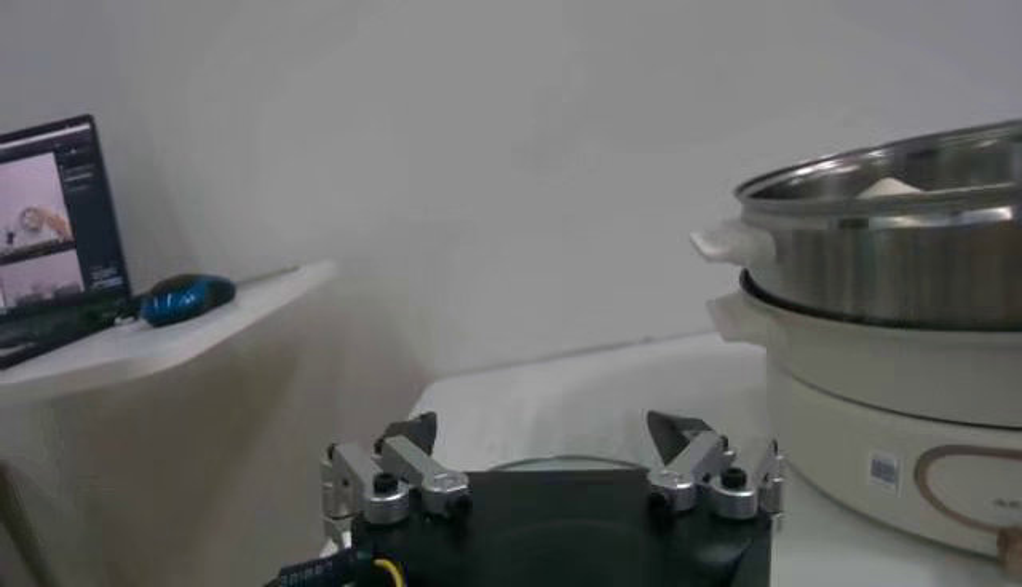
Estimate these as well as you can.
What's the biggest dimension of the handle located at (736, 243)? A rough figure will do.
About 2 inches.

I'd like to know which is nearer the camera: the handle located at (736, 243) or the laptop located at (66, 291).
The handle.

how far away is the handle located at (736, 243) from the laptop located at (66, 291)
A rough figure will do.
About 32 inches.

